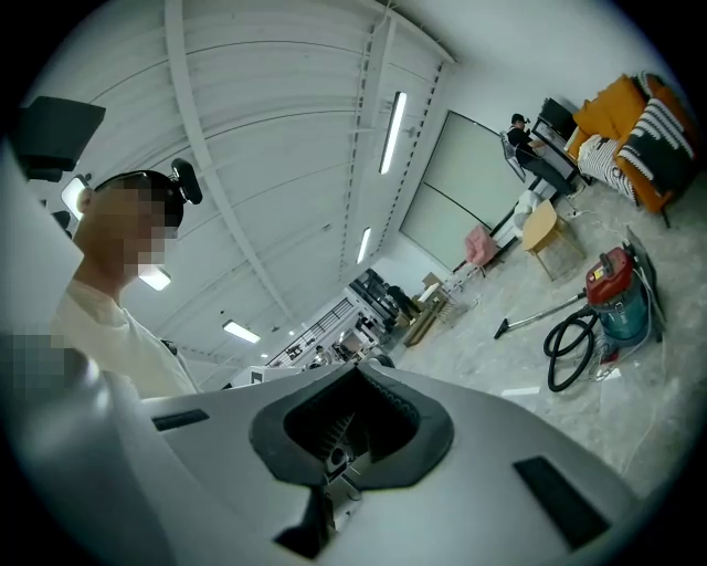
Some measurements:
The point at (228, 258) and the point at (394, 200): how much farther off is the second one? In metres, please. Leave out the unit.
2.32
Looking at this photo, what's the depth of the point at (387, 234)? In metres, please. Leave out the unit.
5.35
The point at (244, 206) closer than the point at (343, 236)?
Yes
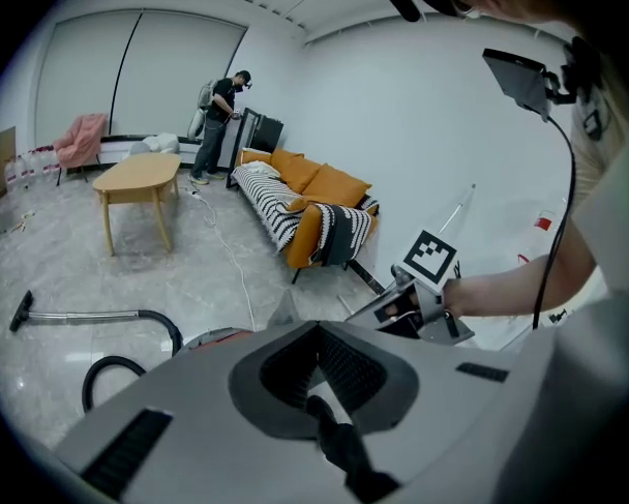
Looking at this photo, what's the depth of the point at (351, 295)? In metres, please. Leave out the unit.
1.17
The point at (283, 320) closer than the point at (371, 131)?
Yes
